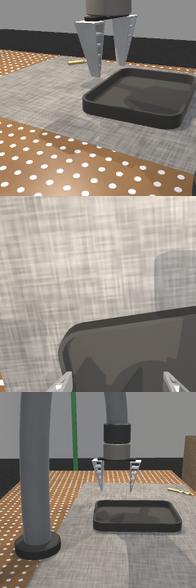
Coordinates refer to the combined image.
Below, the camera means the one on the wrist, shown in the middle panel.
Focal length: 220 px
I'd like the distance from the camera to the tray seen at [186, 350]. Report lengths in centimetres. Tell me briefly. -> Looks like 22.1cm.
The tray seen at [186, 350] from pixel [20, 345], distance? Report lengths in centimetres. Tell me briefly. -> Straight line: 17.1cm.
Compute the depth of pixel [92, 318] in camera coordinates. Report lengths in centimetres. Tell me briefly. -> Around 22.4cm.
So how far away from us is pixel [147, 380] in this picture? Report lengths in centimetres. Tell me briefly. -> I'd say 23.3cm.
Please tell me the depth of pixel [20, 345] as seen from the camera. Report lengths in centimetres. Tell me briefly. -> Maybe 23.8cm.
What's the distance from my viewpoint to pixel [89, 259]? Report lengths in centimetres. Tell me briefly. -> It's 21.0cm away.
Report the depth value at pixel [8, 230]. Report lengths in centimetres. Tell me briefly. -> About 21.0cm from the camera.
